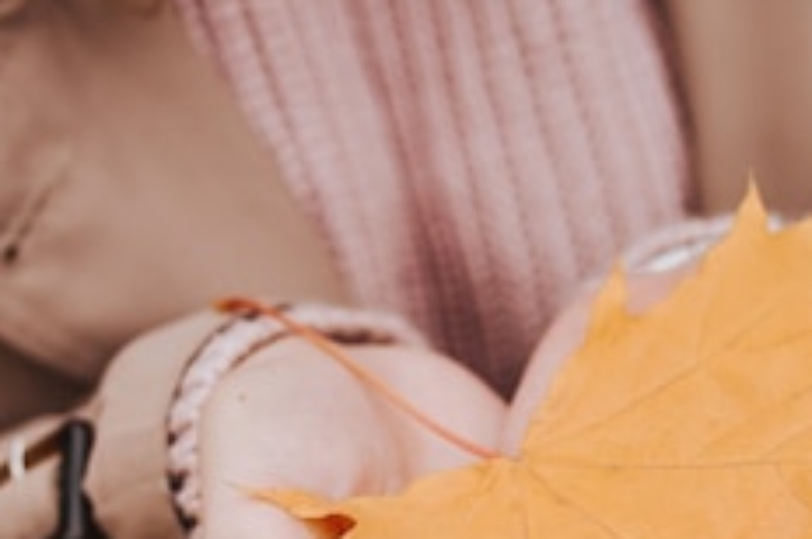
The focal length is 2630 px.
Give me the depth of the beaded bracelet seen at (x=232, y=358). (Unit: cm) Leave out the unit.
60.6

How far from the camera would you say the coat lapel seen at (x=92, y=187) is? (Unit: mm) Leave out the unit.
641

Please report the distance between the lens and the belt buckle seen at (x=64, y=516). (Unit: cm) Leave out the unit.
60.8

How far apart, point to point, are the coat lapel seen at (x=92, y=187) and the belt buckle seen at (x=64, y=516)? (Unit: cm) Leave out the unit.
8.8

